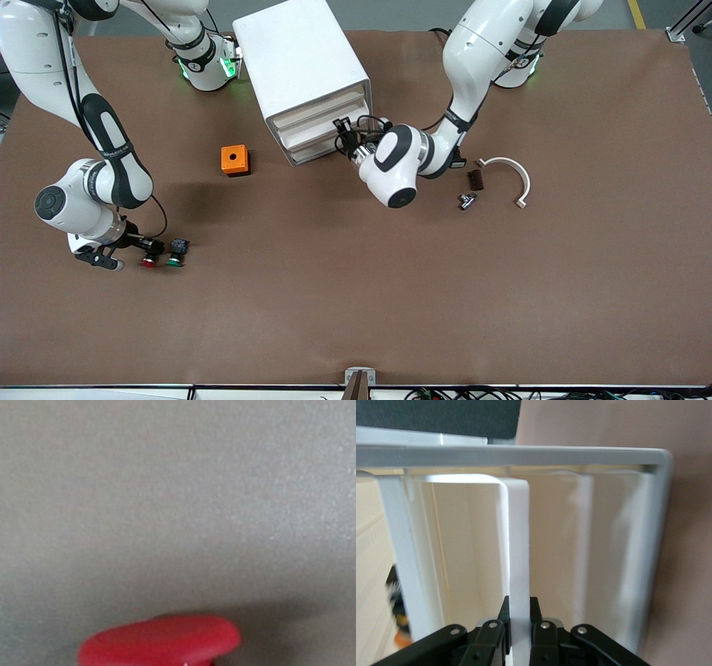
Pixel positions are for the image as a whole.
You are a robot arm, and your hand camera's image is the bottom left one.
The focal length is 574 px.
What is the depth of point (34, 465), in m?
0.153
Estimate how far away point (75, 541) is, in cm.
15.5
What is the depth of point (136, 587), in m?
0.155
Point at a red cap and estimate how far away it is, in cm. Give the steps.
Location: (157, 646)
Endpoints: (83, 665), (238, 642)
Size in pixels = √((238 − 83)² + (665 − 642)²) = 157 px
Physical size ≈ 3.7 cm
Distance = focal length × physical size ÷ size in pixels = 574 × 3.7 ÷ 157 = 13.5 cm
